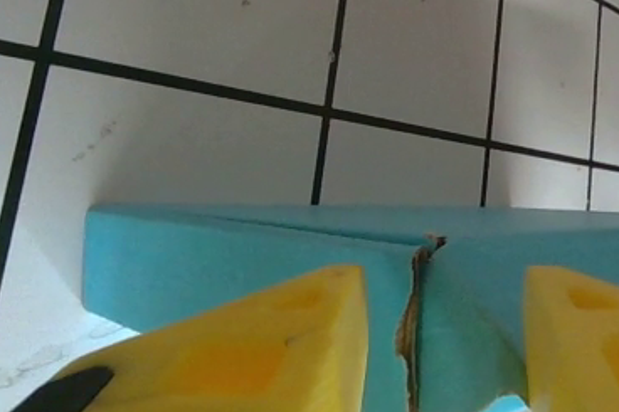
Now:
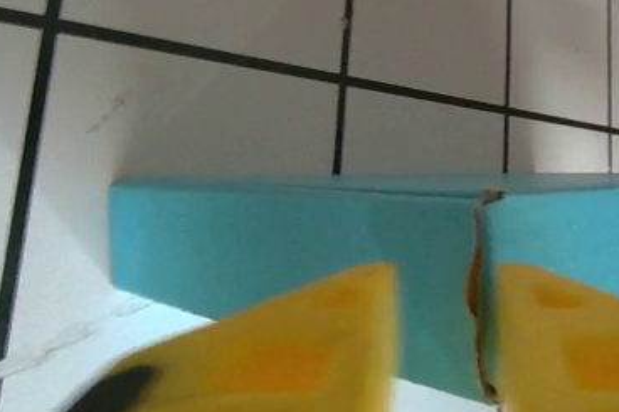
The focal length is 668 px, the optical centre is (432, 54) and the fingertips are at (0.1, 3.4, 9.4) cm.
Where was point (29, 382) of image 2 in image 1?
[1, 401]
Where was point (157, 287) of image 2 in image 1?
[128, 311]
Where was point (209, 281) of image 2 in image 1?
[175, 306]
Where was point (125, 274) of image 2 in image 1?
[97, 299]
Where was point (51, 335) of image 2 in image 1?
[25, 356]
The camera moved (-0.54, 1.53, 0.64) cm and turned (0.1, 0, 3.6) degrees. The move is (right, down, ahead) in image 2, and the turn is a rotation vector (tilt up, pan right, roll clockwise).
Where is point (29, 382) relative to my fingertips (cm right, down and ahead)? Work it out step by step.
Same point in image 1: (1, 401)
Lens distortion: small
With the camera's turn undone = (1, 401) rotated by (-0.1, 0, -3.6) degrees = (23, 429)
Disparity in y = 429 - 382 = 47 px
Pixels from centre = 429 - 54 = 375 px
Depth = (focal length * move down - pixels from centre * move ahead) / disparity = (668 * 1.53 - 375 * 0.64) / 47 = (1022.04 - 240) / 47 = 782.04 / 47 = 16.6 cm
Right of the camera ~ -10.2 cm
Down from the camera ~ 8.3 cm
From the fingertips = (right, down, depth) - fingertips = (-10.2, 8.3, 16.6) - (0.1, 3.4, 9.4) = (-10.3, 4.9, 7.2) cm
Between the fingers? no
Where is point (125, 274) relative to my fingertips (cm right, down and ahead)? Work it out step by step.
Same point in image 1: (97, 299)
Lens distortion: small
With the camera's turn undone = (97, 299) rotated by (-0.1, 0, -3.6) degrees = (113, 321)
Disparity in y = 321 - 274 = 47 px
Pixels from centre = 321 - 54 = 267 px
Depth = (focal length * move down - pixels from centre * move ahead) / disparity = (668 * 1.53 - 267 * 0.64) / 47 = (1022.04 - 170.88) / 47 = 851.16 / 47 = 18.1 cm
Right of the camera = (x - centre x) * depth / focal length = (125 - 432) * 18.1 / 668 = -8.3 cm
Down from the camera = (y - centre y) * depth / focal length = (274 - 54) * 18.1 / 668 = 6.0 cm
From the fingertips = (right, down, depth) - fingertips = (-8.3, 6.0, 18.1) - (0.1, 3.4, 9.4) = (-8.4, 2.6, 8.7) cm
Between the fingers? no
